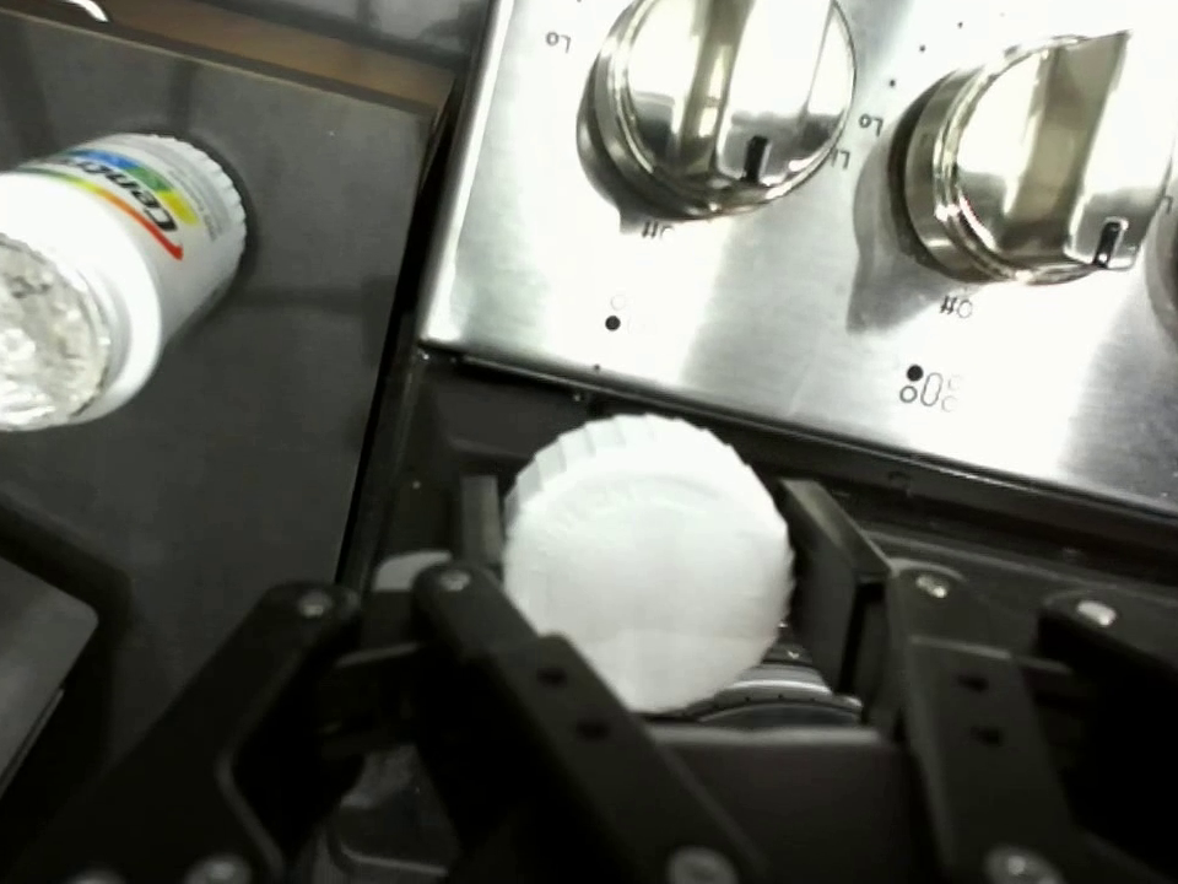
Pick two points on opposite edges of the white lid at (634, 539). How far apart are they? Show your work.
Real size ≈ 5.3 cm
Opposite edges: (535, 455), (766, 650)
Size in the image = sqrt((766 - 535)^2 + (650 - 455)^2) = 302 px
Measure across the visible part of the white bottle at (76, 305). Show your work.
Real size ≈ 5.4 cm
Opposite edges: (30, 161), (111, 412)
Size in the image = sqrt((111 - 30)^2 + (412 - 161)^2) = 264 px
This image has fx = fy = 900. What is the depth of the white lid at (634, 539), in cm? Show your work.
Depth = focal length * real size / size in the image = 900 * 5.3 / 302 = 15.8 cm
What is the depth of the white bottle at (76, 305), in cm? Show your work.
Depth = focal length * real size / size in the image = 900 * 5.4 / 264 = 18.4 cm
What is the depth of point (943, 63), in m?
0.196
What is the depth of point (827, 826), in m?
0.084
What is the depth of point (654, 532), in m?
0.158
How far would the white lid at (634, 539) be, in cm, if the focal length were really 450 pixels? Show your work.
Depth = focal length * real size / size in the image = 450 * 5.3 / 302 = 7.9 cm
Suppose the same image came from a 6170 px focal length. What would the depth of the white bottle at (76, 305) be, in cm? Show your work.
Depth = focal length * real size / size in the image = 6170 * 5.4 / 264 = 126.2 cm
